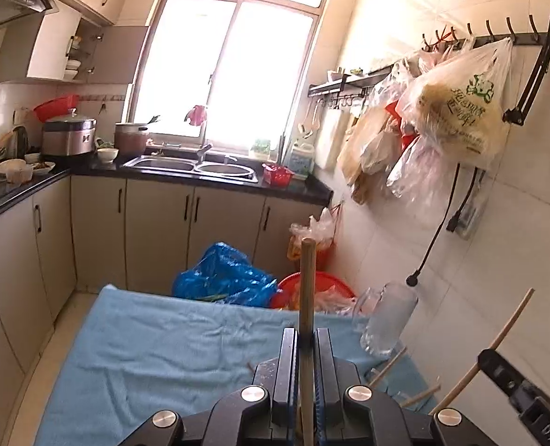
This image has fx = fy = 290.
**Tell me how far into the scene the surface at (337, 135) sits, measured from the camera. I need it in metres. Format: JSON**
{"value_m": 1.505}

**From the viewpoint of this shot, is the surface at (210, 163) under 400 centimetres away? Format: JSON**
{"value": true}

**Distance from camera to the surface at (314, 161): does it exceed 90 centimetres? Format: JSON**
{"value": true}

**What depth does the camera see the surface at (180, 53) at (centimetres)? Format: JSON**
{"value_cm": 168.8}

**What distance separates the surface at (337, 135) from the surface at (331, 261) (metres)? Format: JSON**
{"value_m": 0.690}

